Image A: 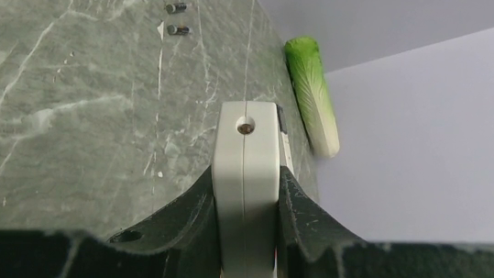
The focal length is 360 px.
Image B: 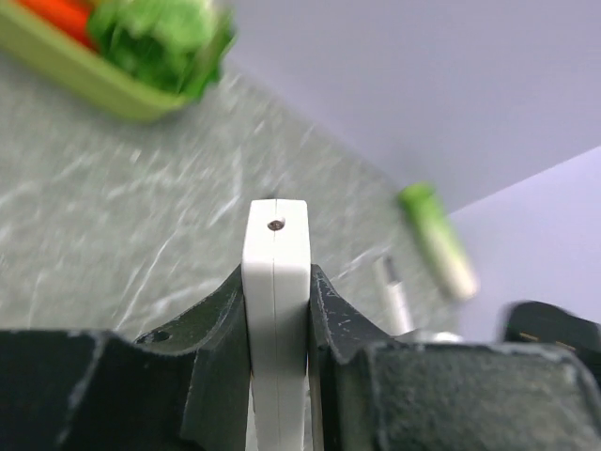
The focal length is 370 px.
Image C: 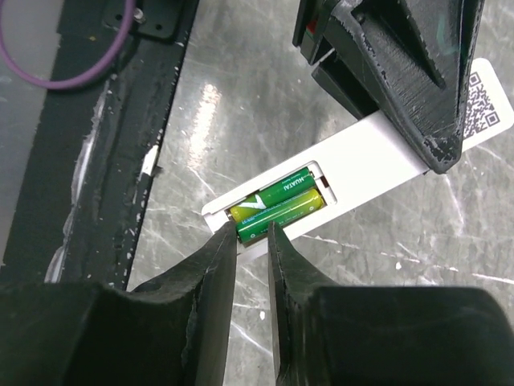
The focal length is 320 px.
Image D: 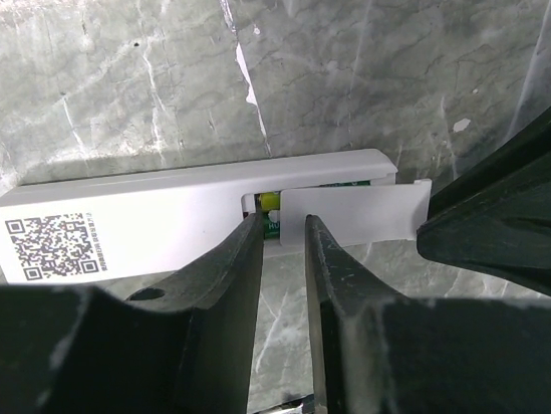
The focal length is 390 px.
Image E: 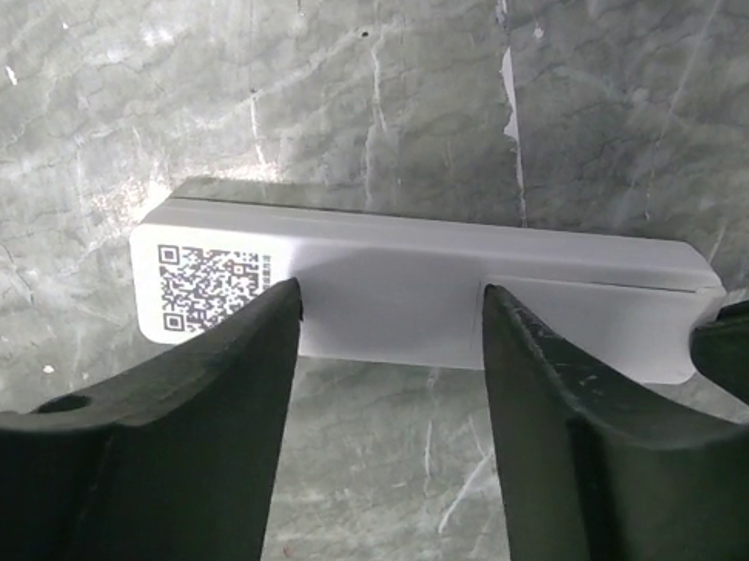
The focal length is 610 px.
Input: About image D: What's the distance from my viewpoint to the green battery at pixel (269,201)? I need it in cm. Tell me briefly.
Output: The camera is 14.8 cm from the green battery at pixel (269,201).
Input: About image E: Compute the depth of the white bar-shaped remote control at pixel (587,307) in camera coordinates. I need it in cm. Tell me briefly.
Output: It's about 15.3 cm away.
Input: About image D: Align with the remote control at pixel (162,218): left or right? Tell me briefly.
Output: Easy: left.
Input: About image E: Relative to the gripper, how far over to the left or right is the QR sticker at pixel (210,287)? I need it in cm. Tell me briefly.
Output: 4.6 cm to the left.
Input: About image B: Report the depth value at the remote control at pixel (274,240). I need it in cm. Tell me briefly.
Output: 10.9 cm, roughly.
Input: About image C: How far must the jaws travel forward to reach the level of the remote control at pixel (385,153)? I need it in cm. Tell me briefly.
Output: 2.3 cm ahead.
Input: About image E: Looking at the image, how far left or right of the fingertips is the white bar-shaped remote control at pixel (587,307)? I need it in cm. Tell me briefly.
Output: 5.0 cm to the right or so.
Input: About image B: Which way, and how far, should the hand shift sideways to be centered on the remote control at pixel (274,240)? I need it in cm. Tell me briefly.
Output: 0.1 cm to the left or so.
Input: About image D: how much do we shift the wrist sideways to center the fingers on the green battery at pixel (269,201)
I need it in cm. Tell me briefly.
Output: 0.6 cm to the left.
